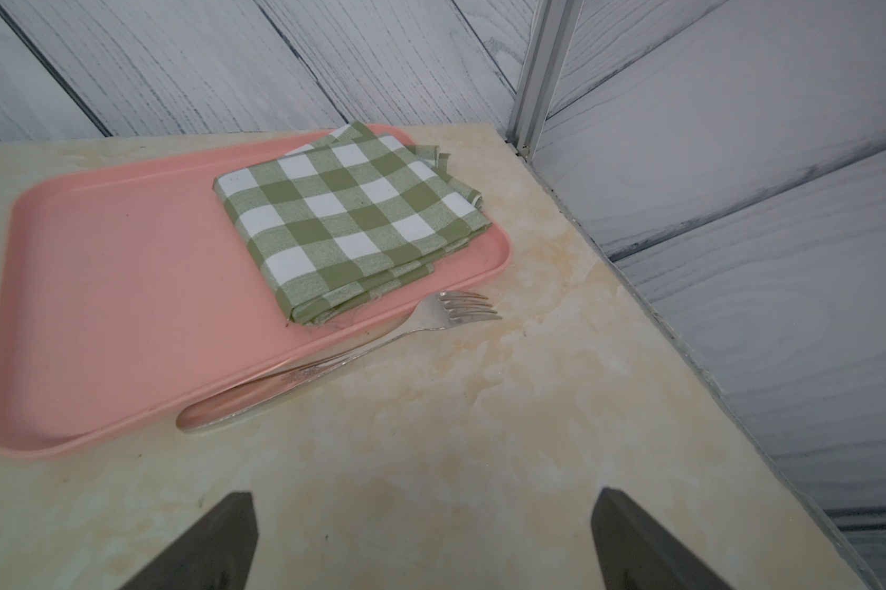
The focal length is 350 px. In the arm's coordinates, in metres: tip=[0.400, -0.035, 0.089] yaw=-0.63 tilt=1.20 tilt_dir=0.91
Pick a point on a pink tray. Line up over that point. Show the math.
Pink tray: at (140, 319)
Going straight down, the gripper lands at: (412, 554)
Error right in the picture ≈ -0.163 m
Error up in the picture ≈ 0.101 m
Picture right, in the arm's axes = (cos(yaw), sin(yaw)) = (cos(-0.63), sin(-0.63)) = (0.808, -0.589)
Picture up, in the arm's axes = (-sin(yaw), cos(yaw)) = (0.589, 0.808)
Move = error right × picture right + error up × picture up = -0.163 × (0.808, -0.589) + 0.101 × (0.589, 0.808) = (-0.072, 0.178) m
New position = tip + move = (0.400, -0.035) + (-0.072, 0.178) = (0.328, 0.143) m
Length of the move = √((-0.072)² + 0.178²) = 0.192 m
Already lined up (within 0.02 m)? 0.192 ≥ 0.02, so no
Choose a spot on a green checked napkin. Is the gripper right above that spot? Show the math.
Green checked napkin: at (348, 213)
Going straight down, the gripper lands at: (412, 554)
Error right in the picture ≈ -0.056 m
Error up in the picture ≈ 0.191 m
Picture right, in the arm's axes = (cos(yaw), sin(yaw)) = (cos(-0.63), sin(-0.63)) = (0.808, -0.589)
Picture up, in the arm's axes = (-sin(yaw), cos(yaw)) = (0.589, 0.808)
Move = error right × picture right + error up × picture up = -0.056 × (0.808, -0.589) + 0.191 × (0.589, 0.808) = (0.067, 0.187) m
New position = tip + move = (0.400, -0.035) + (0.067, 0.187) = (0.467, 0.152) m
Length of the move = √(0.067² + 0.187²) = 0.199 m
Lined up (within 0.02 m)? 0.199 ≥ 0.02, so no
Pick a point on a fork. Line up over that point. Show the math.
Fork: at (453, 308)
Going straight down, the gripper lands at: (412, 554)
Error right in the picture ≈ 0.021 m
Error up in the picture ≈ 0.121 m
Picture right, in the arm's axes = (cos(yaw), sin(yaw)) = (cos(-0.63), sin(-0.63)) = (0.808, -0.589)
Picture up, in the arm's axes = (-sin(yaw), cos(yaw)) = (0.589, 0.808)
Move = error right × picture right + error up × picture up = 0.021 × (0.808, -0.589) + 0.121 × (0.589, 0.808) = (0.088, 0.085) m
New position = tip + move = (0.400, -0.035) + (0.088, 0.085) = (0.488, 0.050) m
Length of the move = √(0.088² + 0.085²) = 0.122 m
Already lined up (within 0.02 m)? 0.122 ≥ 0.02, so no
